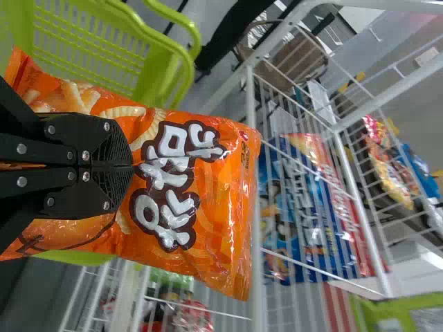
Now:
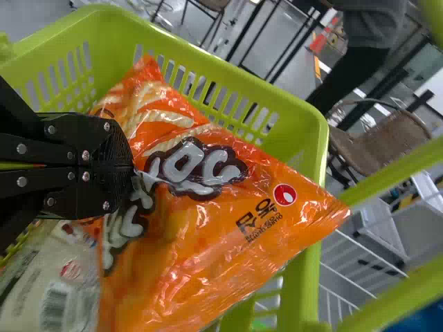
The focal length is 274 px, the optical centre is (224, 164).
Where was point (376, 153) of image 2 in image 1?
[283, 71]
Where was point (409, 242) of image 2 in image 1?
hidden
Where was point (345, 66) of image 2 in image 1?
out of view
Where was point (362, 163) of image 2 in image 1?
[270, 81]
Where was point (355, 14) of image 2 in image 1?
out of view
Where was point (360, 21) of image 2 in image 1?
out of view
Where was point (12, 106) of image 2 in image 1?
on the gripper
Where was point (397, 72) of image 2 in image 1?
out of view
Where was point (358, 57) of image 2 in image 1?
out of view
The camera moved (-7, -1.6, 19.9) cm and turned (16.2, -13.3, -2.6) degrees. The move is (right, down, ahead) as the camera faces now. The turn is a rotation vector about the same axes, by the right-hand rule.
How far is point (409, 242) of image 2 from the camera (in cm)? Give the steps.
Same point in image 1: hidden, so can't triangulate
Depth by eye ≈ 188.3 cm
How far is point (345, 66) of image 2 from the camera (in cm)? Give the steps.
Same point in image 1: out of view, so can't triangulate
Depth by eye ≈ 166.1 cm
